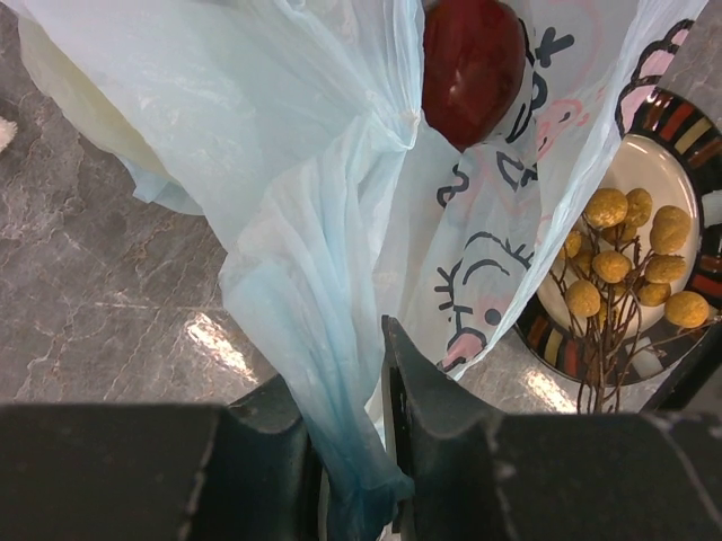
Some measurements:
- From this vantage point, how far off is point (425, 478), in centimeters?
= 6.4
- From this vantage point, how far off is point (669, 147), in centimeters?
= 33.5
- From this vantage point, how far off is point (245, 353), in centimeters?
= 29.0
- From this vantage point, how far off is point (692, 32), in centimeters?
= 34.7
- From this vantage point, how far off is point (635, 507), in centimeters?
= 3.0
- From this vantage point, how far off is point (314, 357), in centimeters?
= 9.4
